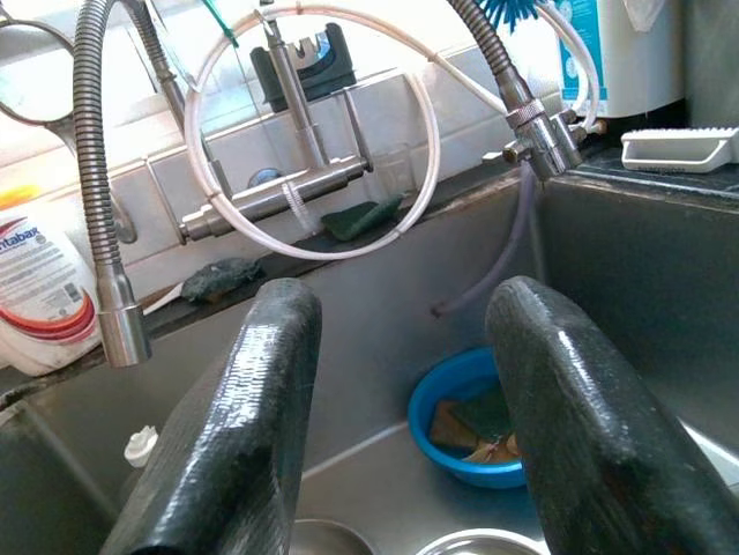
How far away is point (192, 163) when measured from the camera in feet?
1.265

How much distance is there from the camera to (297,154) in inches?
17.72

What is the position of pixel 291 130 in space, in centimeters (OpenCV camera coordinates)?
(-7.8, -14.1, 44.5)

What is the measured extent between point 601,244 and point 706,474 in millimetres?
397

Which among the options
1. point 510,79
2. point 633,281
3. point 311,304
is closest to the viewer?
point 311,304

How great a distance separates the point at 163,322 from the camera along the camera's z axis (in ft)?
1.366

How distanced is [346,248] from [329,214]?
0.057m

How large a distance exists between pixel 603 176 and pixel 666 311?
0.124 meters

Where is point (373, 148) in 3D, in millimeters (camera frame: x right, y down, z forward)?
(2, -130, 468)

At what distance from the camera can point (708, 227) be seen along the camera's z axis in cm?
31.3

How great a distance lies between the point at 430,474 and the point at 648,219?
1.002ft

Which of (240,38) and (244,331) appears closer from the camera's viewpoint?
(244,331)

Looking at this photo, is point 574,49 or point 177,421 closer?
point 177,421

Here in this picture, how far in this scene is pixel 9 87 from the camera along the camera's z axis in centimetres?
38.6

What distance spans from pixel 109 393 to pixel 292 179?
0.249 m

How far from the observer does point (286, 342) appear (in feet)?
0.234

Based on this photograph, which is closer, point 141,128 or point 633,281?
point 633,281

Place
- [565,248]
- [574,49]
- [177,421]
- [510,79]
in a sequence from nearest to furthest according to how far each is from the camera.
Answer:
[177,421] → [510,79] → [574,49] → [565,248]

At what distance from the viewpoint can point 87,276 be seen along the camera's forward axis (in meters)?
0.408

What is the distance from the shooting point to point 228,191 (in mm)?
411

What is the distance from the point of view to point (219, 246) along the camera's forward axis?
44.9 cm

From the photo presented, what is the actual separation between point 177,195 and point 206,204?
0.086 feet

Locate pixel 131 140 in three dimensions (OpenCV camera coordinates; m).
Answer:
(-0.249, -0.140, 0.472)
